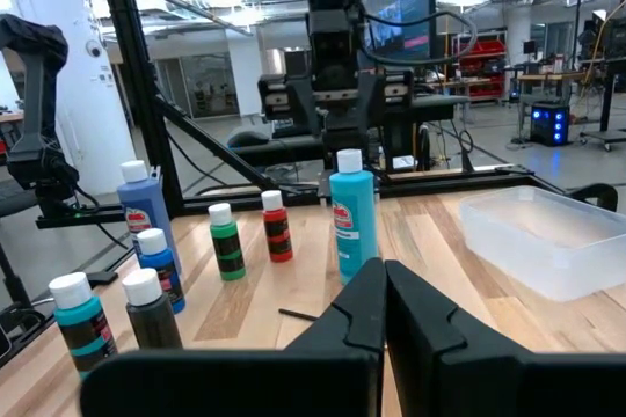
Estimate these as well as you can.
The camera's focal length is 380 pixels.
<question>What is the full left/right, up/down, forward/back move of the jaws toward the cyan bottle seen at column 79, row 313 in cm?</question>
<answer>24.5 centimeters left, then 14.2 centimeters down, then 17.4 centimeters forward</answer>
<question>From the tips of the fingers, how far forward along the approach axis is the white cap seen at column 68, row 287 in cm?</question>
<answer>Approximately 17.6 centimeters</answer>
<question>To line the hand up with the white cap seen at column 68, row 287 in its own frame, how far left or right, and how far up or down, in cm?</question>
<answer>24.9 centimeters left, then 11.7 centimeters down</answer>
